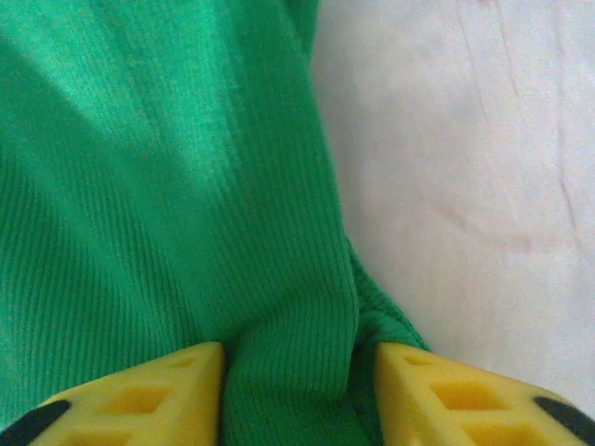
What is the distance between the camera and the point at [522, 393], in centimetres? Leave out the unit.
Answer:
6.4
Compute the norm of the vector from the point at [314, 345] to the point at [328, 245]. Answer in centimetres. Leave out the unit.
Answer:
2.4
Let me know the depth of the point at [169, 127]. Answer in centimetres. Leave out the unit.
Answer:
9.3
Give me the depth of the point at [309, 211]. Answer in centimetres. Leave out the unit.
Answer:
8.6
